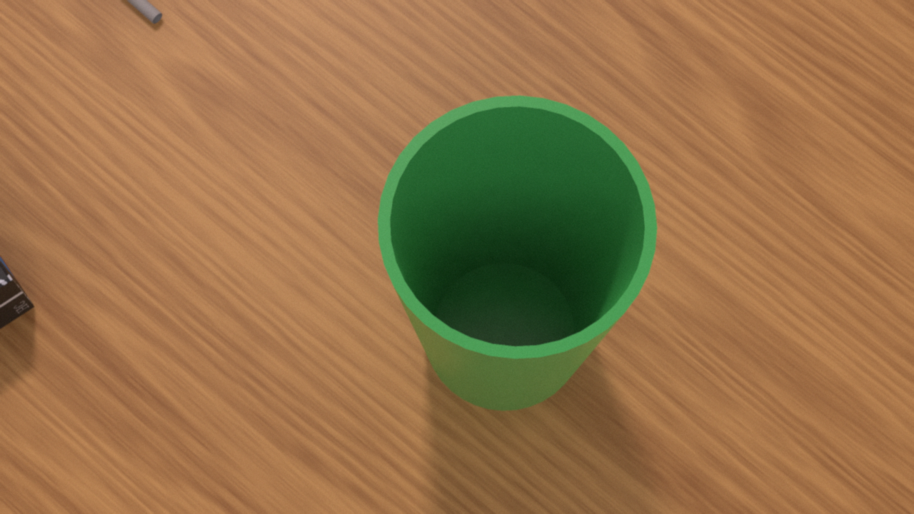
Determine whether the cup seen at (515, 244) is positioned at a distance of less than 100 cm from the camera. Write 1 for yes and 0 for no.
1
How far away does the spot at pixel (513, 347) sit from the point where this was shot (centimeters)?
38.6
the depth at the spot at pixel (430, 261) (centimeters)?
45.7
So is the spot at pixel (550, 282) further from the camera than 31 cm, would you say? Write 1 for yes and 0 for no.
1
I'd like the distance from the camera to the spot at pixel (156, 452). Use centimeters.
47.6
